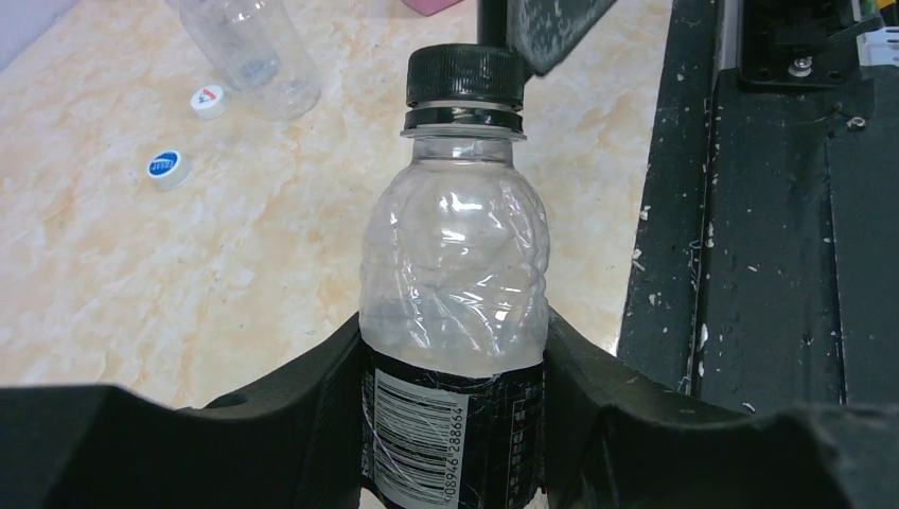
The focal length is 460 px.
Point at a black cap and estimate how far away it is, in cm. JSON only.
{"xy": [457, 71], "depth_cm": 10.1}
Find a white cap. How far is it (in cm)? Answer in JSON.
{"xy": [210, 101], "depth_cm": 40.1}
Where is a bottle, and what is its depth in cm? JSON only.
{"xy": [454, 308], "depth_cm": 10.0}
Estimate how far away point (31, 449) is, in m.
0.03
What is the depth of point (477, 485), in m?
0.10
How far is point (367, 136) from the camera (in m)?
0.36
